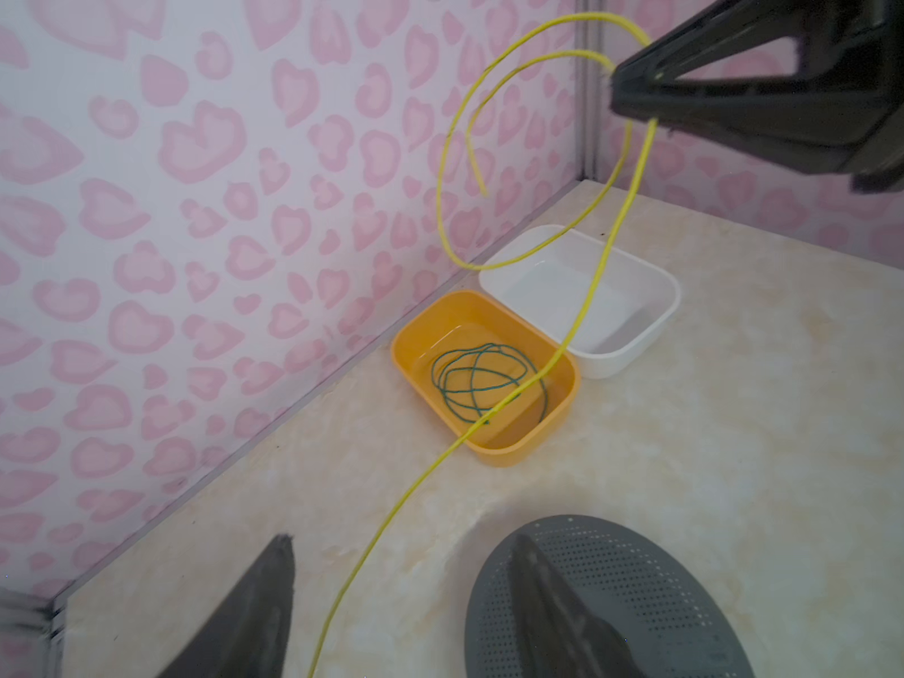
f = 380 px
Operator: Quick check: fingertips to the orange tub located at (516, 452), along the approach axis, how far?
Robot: The approach-axis offset between the TCP and the orange tub located at (516, 452) is 25.8 cm.
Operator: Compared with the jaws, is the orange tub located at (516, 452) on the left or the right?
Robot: With the gripper as reference, the orange tub located at (516, 452) sits to the right.
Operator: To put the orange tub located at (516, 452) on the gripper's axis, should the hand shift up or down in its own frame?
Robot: For pointing at the orange tub located at (516, 452), the required vertical shift in the gripper's own frame is down.
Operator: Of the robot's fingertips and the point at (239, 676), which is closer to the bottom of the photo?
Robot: The point at (239, 676) is nearer the bottom of the photo than the robot's fingertips.
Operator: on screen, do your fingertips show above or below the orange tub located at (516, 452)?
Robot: In the photo, the fingertips are below the orange tub located at (516, 452).
